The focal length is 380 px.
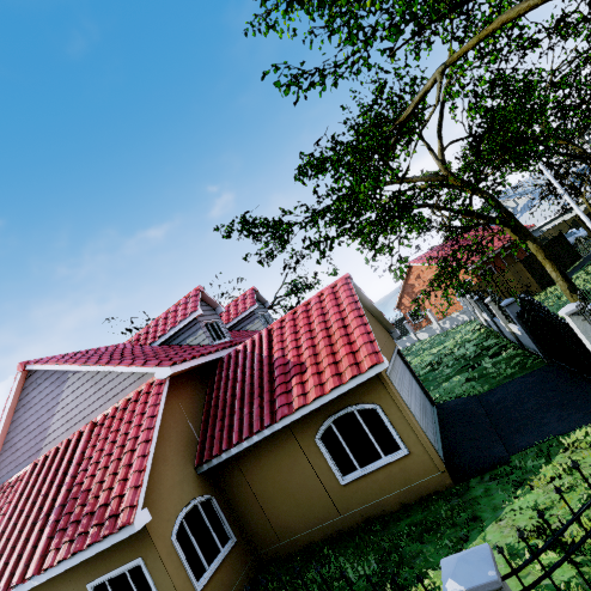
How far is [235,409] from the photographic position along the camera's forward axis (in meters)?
11.8

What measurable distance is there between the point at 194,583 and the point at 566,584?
7477 mm

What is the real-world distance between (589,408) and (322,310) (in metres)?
7.08

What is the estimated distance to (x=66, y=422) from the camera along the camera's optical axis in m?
13.2

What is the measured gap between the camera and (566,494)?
6.98 m

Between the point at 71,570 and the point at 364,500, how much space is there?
7.63 meters

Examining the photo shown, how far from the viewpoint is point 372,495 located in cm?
997

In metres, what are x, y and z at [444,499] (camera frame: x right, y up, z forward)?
(3.41, -4.72, 9.08)

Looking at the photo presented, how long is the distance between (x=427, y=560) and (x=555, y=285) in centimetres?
2466

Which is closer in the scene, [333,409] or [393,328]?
[333,409]

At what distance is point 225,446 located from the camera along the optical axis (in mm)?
10587

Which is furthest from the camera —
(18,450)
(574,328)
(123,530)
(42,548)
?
(18,450)

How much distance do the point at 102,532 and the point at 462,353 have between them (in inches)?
756

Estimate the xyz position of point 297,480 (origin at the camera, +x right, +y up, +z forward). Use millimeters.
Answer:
(21, -5106, 10570)

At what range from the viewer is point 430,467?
9557 mm

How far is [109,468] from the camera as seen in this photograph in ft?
32.8

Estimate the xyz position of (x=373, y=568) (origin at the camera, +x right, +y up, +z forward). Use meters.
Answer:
(1.60, -5.68, 8.06)

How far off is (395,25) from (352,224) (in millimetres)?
7613

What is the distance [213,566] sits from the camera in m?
9.55

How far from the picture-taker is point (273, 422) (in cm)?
1024

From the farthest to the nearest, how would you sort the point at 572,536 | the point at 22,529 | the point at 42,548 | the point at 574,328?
1. the point at 22,529
2. the point at 42,548
3. the point at 574,328
4. the point at 572,536

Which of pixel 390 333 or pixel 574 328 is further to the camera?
pixel 390 333

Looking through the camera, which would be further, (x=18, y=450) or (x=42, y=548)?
(x=18, y=450)
